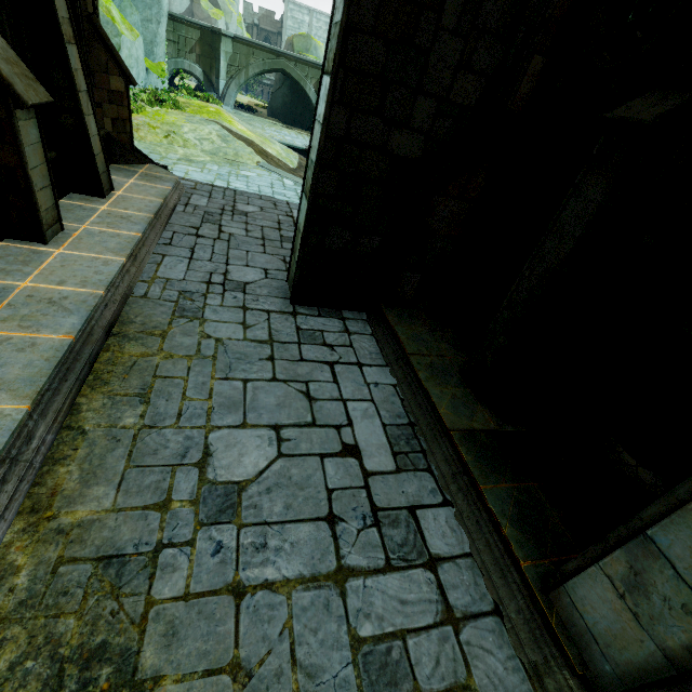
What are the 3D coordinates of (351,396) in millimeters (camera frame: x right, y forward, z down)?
(87, 5066, 736)

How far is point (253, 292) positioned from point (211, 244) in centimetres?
215

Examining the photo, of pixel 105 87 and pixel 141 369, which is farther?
pixel 105 87

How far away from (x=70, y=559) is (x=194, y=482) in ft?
3.39

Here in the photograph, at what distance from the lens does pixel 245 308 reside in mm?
6172

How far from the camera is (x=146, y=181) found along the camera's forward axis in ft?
30.4

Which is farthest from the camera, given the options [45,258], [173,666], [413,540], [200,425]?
[45,258]

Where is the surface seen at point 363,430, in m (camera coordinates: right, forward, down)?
(0.24, 4.59, 1.12)

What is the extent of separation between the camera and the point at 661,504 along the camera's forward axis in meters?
2.40

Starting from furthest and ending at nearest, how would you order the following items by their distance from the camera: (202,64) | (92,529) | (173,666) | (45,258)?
(202,64) > (45,258) > (92,529) > (173,666)

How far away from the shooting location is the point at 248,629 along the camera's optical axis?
2.69 m

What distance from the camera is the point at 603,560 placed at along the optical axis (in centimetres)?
276

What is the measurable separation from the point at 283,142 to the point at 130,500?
24352 millimetres

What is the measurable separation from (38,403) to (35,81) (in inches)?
185

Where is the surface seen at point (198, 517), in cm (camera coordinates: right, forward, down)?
(-138, 324, 160)

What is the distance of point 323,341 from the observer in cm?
598

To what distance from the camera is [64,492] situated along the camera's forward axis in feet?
10.2

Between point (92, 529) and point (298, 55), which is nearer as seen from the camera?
point (92, 529)

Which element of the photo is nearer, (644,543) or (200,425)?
(644,543)

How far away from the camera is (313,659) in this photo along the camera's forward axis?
2.64 metres

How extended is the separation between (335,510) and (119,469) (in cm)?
219

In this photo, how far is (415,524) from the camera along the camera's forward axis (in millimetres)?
3715

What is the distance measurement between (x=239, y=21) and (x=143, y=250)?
64104 mm
